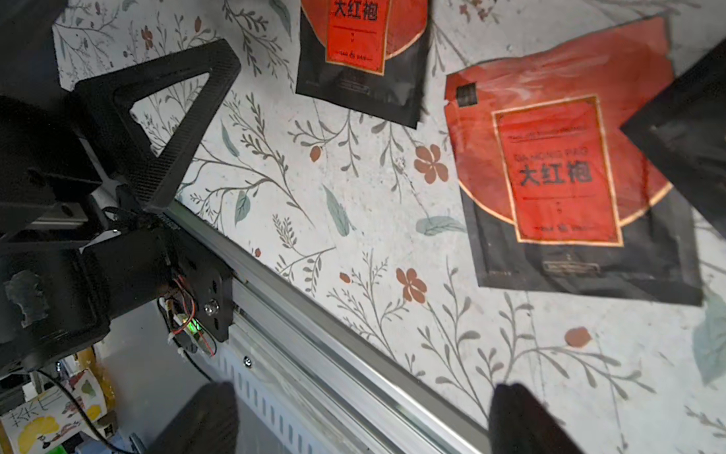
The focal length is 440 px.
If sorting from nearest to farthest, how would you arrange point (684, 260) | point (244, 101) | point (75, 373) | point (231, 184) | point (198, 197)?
point (684, 260) → point (244, 101) → point (231, 184) → point (198, 197) → point (75, 373)

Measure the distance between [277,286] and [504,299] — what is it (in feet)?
0.578

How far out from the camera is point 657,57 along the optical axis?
0.131m

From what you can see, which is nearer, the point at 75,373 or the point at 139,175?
the point at 139,175

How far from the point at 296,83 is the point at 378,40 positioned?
0.068m

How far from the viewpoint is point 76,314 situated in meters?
0.350

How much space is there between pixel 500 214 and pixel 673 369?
7.6 centimetres

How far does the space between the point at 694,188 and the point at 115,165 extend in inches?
9.03

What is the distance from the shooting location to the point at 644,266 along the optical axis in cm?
15.6

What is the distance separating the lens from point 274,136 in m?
0.275

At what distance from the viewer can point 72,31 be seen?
45.1cm

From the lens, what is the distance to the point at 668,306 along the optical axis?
15.7cm

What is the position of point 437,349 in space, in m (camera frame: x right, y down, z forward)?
(0.038, 0.056, 0.237)

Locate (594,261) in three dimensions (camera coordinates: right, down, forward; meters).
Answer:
(0.085, 0.011, 0.166)

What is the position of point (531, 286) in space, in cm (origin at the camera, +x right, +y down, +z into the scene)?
(6.8, 2.1, 18.5)

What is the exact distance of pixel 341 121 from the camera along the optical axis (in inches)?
9.13

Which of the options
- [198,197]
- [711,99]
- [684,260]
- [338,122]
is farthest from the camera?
[198,197]

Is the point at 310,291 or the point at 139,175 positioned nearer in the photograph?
the point at 139,175

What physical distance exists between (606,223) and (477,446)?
0.134m

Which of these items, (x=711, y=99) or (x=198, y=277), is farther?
(x=198, y=277)

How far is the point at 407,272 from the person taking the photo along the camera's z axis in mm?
234

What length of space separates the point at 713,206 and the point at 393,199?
0.421ft

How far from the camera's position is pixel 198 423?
0.273 ft
